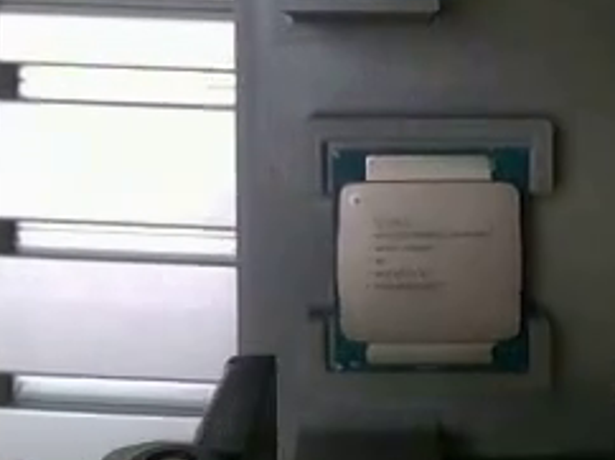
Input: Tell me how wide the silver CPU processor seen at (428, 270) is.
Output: ~4.3 centimetres.
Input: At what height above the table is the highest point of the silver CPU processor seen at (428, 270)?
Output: ~1.8 centimetres.
